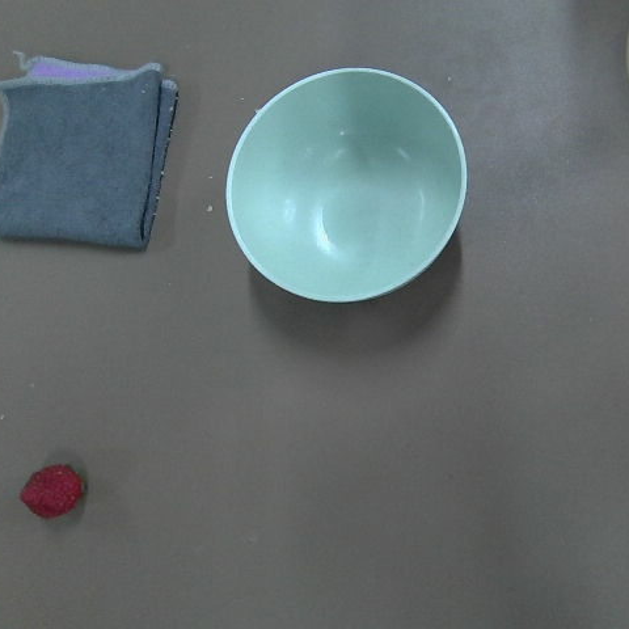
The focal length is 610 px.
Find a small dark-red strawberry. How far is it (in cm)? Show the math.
Pixel: (51, 492)
Endpoints: (35, 472), (72, 509)
Span in the image = √((72 − 35)² + (509 − 472)²) = 52 px
True span ≈ 3.1 cm
Depth = focal length × true span ÷ span in the image = 610 × 3.1 ÷ 52 = 36.4 cm
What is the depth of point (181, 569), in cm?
36.6
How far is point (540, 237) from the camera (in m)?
0.37
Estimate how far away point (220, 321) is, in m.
0.39
